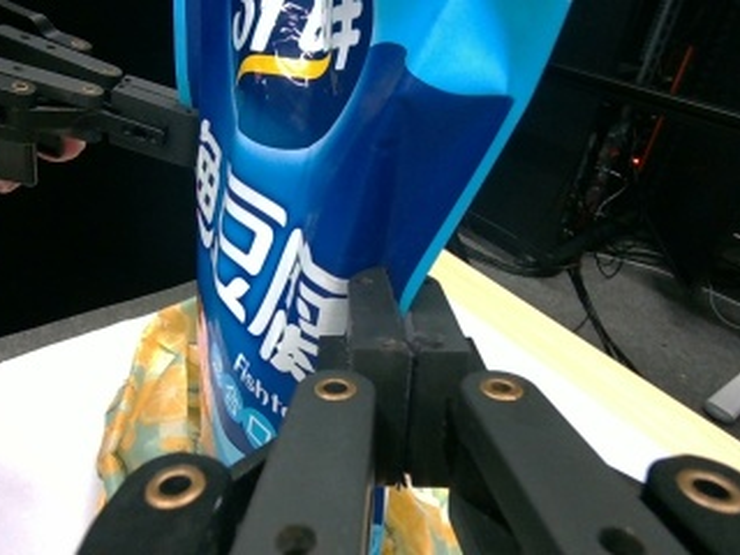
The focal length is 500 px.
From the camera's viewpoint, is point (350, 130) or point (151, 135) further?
point (151, 135)

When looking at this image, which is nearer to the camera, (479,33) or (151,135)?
(479,33)

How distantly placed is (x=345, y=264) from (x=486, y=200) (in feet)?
5.63

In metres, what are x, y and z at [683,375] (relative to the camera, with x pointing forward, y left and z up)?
(1.456, -0.883, -0.278)

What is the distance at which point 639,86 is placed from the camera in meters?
1.02

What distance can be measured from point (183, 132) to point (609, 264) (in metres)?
1.95

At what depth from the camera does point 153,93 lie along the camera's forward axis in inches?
7.57

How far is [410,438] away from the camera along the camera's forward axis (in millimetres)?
79

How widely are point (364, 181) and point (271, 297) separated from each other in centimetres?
5.0

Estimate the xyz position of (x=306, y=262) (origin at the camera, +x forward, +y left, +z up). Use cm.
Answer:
(11.1, 1.4, 0.3)

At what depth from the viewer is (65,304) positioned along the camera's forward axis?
40.57 inches

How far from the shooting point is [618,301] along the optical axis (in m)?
1.71

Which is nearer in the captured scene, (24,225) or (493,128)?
(493,128)

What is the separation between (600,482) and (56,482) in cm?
42.9

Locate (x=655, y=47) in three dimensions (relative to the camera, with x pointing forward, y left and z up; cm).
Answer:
(160.1, -88.8, 71.9)

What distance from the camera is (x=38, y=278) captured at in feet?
3.23

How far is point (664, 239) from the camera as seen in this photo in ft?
5.91

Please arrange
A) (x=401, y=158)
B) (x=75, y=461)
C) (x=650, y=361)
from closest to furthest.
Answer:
(x=401, y=158), (x=75, y=461), (x=650, y=361)

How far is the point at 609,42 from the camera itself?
1.30 meters

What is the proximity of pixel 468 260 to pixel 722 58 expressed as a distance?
0.98 metres

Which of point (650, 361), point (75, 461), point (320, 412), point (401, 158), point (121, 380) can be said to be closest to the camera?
point (320, 412)

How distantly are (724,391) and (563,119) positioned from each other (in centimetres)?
86.3

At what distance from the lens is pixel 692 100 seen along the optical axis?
0.96 meters
